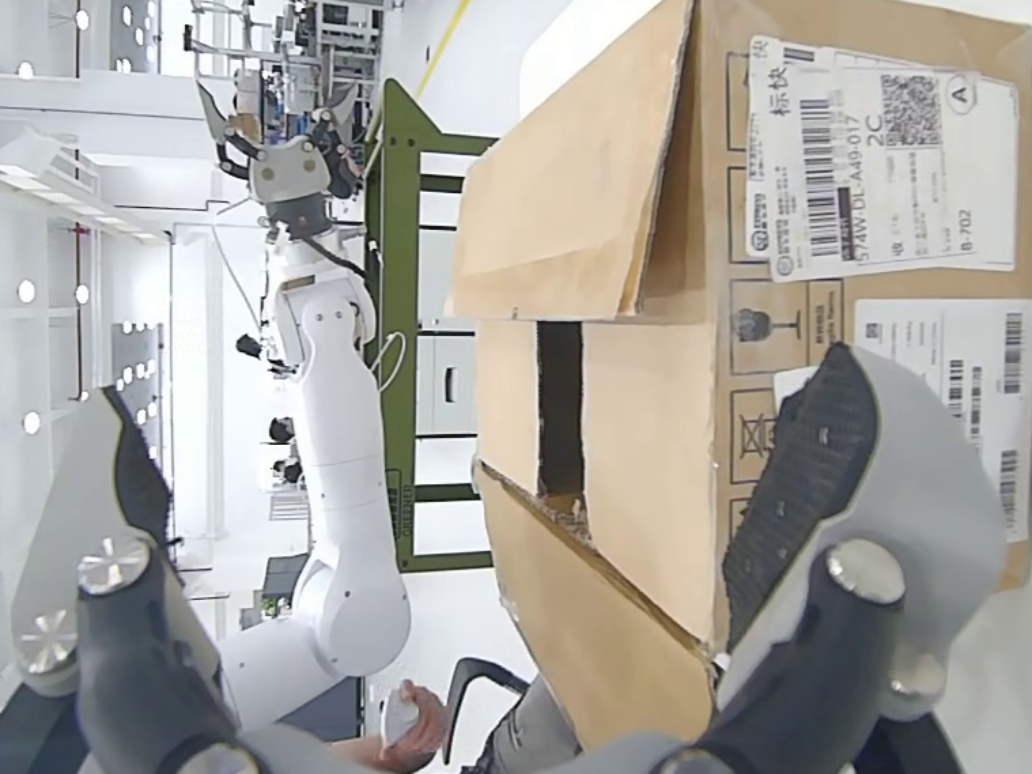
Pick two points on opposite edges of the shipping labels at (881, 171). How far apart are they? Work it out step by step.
Real size ≈ 7.9 cm
Edges: (879, 272), (885, 57)
Size in the image = √((885 − 879)² + (272 − 57)²) = 215 px
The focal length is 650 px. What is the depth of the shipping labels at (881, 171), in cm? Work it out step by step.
Depth = focal length × real size / size in the image = 650 × 7.9 / 215 = 23.9 cm
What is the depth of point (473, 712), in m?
1.216
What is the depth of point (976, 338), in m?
0.246
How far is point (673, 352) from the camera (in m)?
0.238
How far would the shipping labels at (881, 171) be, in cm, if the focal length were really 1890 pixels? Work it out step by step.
Depth = focal length × real size / size in the image = 1890 × 7.9 / 215 = 69.4 cm
